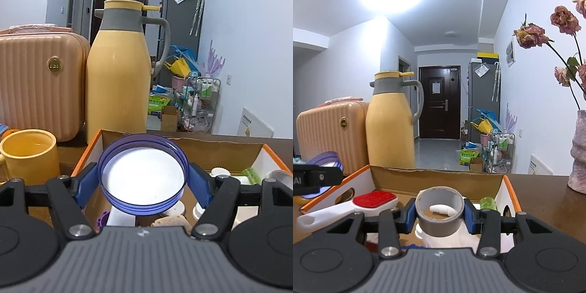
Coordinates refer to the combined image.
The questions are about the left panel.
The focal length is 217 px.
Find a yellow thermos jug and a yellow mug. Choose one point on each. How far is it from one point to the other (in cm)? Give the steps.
Yellow thermos jug: at (116, 77), depth ≈ 40.4 cm
Yellow mug: at (29, 158), depth ≈ 26.7 cm
Offset in the image plane ≈ 17.0 cm
Depth offset = 40.4 - 26.7 = 13.7 cm
Distance = sqrt(offset in the image plane^2 + depth offset^2) = sqrt(17.0^2 + 13.7^2) = 21.8 cm
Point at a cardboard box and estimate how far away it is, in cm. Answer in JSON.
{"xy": [203, 145], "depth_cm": 39.2}
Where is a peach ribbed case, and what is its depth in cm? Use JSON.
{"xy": [22, 82], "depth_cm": 39.0}
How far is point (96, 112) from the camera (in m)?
0.43
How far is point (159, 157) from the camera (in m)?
0.16
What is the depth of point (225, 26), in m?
1.88
